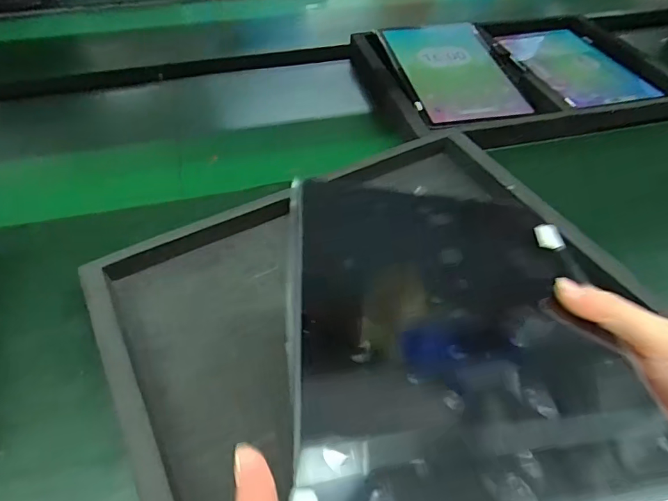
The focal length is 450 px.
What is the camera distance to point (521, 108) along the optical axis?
25.22 inches

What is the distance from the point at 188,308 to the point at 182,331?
0.085ft

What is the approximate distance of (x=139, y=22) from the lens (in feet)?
3.51

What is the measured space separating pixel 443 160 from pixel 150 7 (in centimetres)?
91.0

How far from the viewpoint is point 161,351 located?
0.36 meters

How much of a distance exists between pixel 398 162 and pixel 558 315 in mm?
308

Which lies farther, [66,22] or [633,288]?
[66,22]

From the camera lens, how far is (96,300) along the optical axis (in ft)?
1.22

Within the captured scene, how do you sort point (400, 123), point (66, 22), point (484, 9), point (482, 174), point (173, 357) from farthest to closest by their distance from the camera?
1. point (484, 9)
2. point (66, 22)
3. point (400, 123)
4. point (482, 174)
5. point (173, 357)

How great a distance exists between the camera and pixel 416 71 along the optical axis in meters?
0.68

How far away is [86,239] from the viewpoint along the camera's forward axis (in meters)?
0.49

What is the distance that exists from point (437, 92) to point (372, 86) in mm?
98

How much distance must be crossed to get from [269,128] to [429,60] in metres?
0.29

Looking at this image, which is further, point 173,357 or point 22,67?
point 22,67

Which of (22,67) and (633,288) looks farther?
(22,67)

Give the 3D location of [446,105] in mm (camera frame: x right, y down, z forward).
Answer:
(159, -207, 634)

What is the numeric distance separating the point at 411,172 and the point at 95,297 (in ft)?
1.14

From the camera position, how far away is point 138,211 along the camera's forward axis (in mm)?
496

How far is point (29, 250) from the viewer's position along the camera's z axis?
0.47 m

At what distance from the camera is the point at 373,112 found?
2.239 feet

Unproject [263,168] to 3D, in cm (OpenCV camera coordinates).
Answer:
(-13.0, -15.2, 82.5)

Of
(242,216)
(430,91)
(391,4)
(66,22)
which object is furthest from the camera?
(391,4)

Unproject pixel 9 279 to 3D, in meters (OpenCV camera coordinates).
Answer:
(-0.324, 0.029, 0.440)
